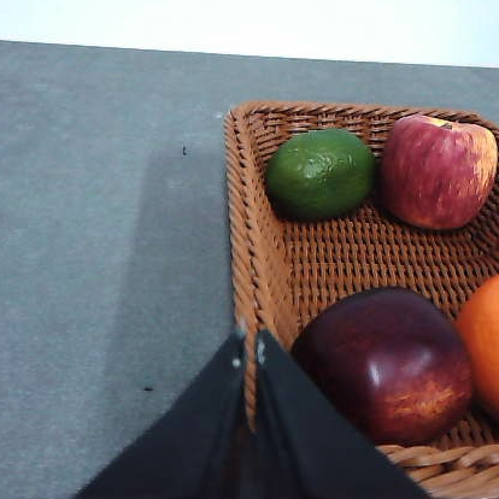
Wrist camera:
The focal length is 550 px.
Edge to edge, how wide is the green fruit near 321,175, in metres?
0.072 metres.
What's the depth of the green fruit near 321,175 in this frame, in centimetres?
33.4 centimetres.
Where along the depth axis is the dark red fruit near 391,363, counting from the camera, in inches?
7.6 inches.
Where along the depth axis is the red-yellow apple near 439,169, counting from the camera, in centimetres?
32.8 centimetres.
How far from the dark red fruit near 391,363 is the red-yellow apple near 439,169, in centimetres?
17.0 centimetres.
